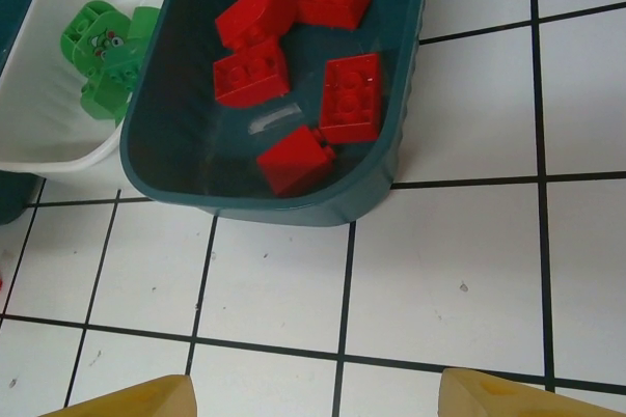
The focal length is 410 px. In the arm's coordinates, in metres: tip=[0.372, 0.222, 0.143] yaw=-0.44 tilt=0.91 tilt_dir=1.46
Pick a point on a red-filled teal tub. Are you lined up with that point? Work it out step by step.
Red-filled teal tub: pixel (275, 204)
Spot straight below the gripper: (412, 398)
Offset right in the image ~ -0.041 m
Offset up in the image ~ 0.083 m
Image right, in the arm's axes = (cos(yaw), sin(yaw)) = (cos(-0.44), sin(-0.44)) = (0.905, -0.426)
Image up, in the arm's axes = (-sin(yaw), cos(yaw)) = (0.426, 0.905)
Move = offset right * image right + offset up * image up = -0.041 * (0.905, -0.426) + 0.083 * (0.426, 0.905) = (-0.002, 0.093) m
Target = tip + move = (0.372, 0.222) + (-0.002, 0.093) = (0.370, 0.315) m
Length of the move = sqrt((-0.002)**2 + 0.093**2) = 0.093 m
Lined up (within 0.02 m)? 0.093 >= 0.02, so no
